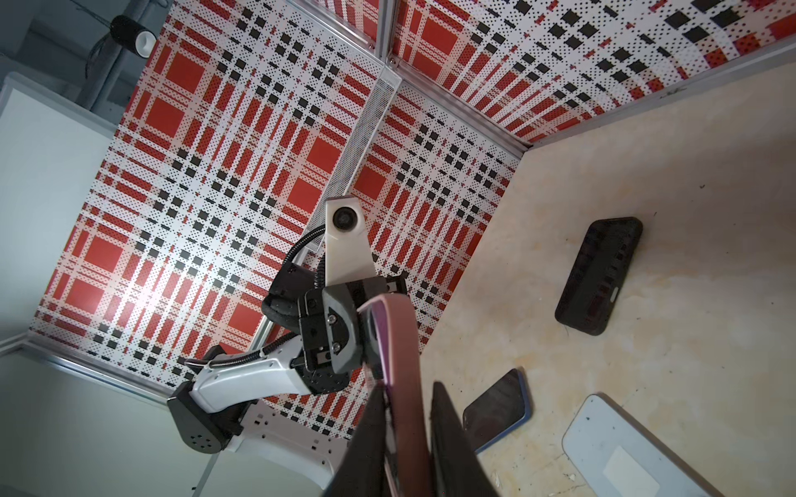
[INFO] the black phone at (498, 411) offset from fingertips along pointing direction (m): 0.203
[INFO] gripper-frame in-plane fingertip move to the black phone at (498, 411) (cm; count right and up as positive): 14.6, -31.1
